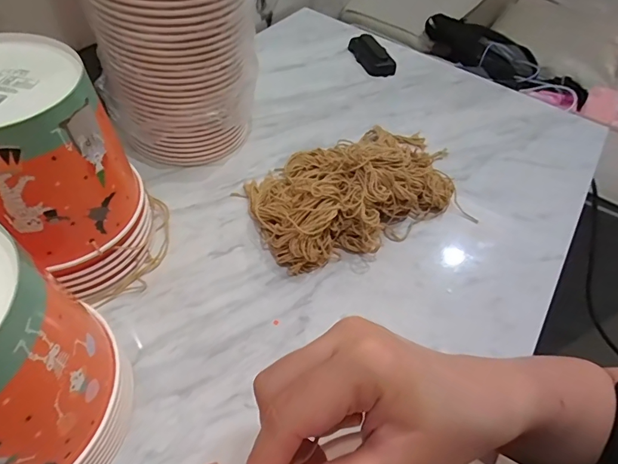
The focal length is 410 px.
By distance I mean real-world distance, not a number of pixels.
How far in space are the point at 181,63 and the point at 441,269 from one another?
1.179ft

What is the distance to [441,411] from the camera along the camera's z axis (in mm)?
183

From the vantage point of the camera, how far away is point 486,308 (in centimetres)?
44.5

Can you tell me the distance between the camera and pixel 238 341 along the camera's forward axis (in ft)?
1.288

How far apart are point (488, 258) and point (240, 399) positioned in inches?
12.45

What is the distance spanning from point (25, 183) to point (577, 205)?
2.040ft

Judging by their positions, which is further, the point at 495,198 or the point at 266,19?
the point at 266,19

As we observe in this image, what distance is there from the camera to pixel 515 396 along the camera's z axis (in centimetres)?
22.7

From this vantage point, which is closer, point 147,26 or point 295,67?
point 147,26

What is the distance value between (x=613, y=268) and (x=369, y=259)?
0.505 metres

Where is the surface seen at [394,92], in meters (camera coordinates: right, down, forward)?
(0.140, -0.228, 0.681)

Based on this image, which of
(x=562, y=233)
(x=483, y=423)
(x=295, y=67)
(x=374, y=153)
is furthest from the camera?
(x=295, y=67)

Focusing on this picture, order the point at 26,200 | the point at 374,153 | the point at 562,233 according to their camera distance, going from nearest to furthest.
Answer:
the point at 26,200, the point at 374,153, the point at 562,233

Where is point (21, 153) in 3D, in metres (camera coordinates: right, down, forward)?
(-0.200, -0.054, 0.279)

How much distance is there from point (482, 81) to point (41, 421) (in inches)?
30.36

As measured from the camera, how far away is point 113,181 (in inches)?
14.06

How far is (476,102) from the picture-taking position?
68.3cm

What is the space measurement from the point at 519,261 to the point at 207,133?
0.396 m

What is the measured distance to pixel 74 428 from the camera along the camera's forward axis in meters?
0.261

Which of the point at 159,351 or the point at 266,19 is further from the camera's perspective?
the point at 266,19

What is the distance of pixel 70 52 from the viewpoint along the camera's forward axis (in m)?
0.330

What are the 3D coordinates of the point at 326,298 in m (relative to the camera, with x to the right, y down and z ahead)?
(0.018, 0.070, 0.432)

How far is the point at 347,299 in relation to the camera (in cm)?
43.6
